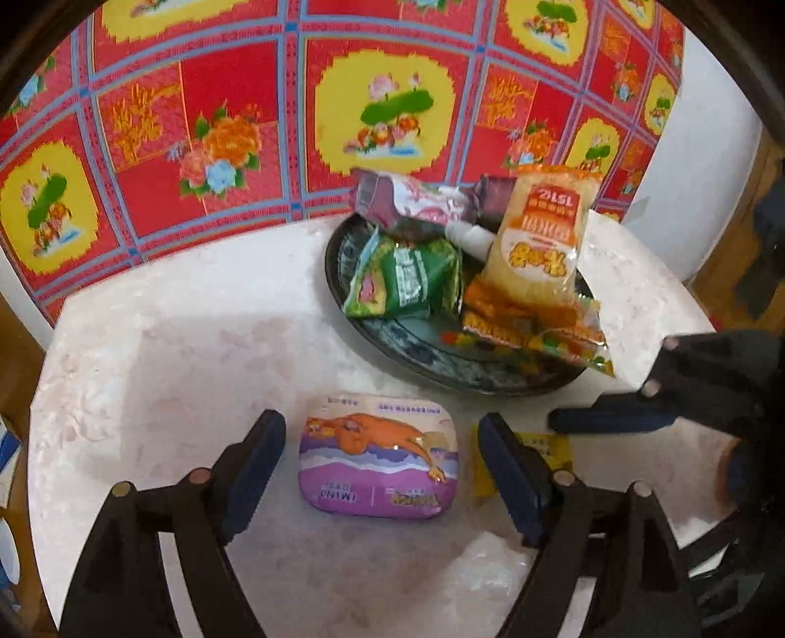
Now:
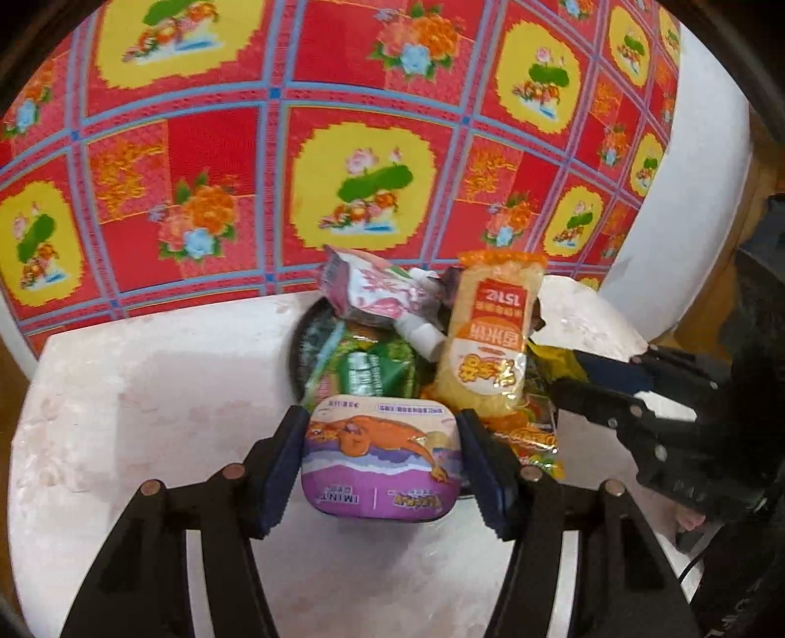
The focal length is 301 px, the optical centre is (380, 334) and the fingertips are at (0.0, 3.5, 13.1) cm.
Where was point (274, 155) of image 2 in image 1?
[294, 84]
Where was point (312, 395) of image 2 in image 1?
[355, 296]
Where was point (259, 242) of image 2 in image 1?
[283, 170]
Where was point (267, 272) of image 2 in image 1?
[293, 200]
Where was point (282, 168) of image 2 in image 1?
[303, 96]
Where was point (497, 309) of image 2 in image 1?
[549, 207]
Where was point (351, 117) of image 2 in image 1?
[368, 46]
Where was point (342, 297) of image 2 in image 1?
[385, 209]
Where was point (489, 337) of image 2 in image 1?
[541, 229]
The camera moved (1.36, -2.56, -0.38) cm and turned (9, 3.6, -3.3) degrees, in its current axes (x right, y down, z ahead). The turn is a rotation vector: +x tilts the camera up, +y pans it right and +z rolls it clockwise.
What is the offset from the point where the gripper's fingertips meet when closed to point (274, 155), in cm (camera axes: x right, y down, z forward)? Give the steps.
Same point in image 1: (294, 84)
Lens distortion: noticeable, but triangulation still works here
With the camera's turn undone = (294, 84) rotated by (-9, -3.6, 3.3) degrees = (296, 147)
Disparity in x = 296 − 274 = 22 px
Pixels from centre = 296 − 380 = -84 px
Depth = (focal length × move right − pixels from centre × move ahead) / disparity = (301 × 1.36 − (-84) × (-0.38)) / 22 = (409.36 − 31.92) / 22 = 377.44 / 22 = 17.2 cm
Right of the camera ≈ -7.3 cm
Down from the camera ≈ -12.4 cm
Offset = (right, down, depth) − fingertips = (-7.3, -12.4, 17.2) − (0.0, 3.5, 13.1) = (-7.3, -15.9, 4.1) cm
If I closed now, would that point be between the fingertips? no
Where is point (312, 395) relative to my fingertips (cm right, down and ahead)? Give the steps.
Same point in image 1: (355, 296)
Lens distortion: small
With the camera's turn undone = (355, 296) rotated by (-9, -3.6, 3.3) degrees = (337, 341)
Disparity in y = 341 − 395 = -54 px
Pixels from centre = 341 − 334 = 7 px
Depth = (focal length × move down − pixels from centre × move ahead) / disparity = (301 × (-2.56) − 7 × (-0.38)) / (-54) = (-770.56 − (-2.66)) / (-54) = -767.9 / (-54) = 14.2 cm
Right of the camera ≈ -3.3 cm
Down from the camera ≈ 3.0 cm
Offset = (right, down, depth) − fingertips = (-3.3, 3.0, 14.2) − (0.0, 3.5, 13.1) = (-3.3, -0.5, 1.1) cm
If I closed now, would that point be between the fingertips? maybe
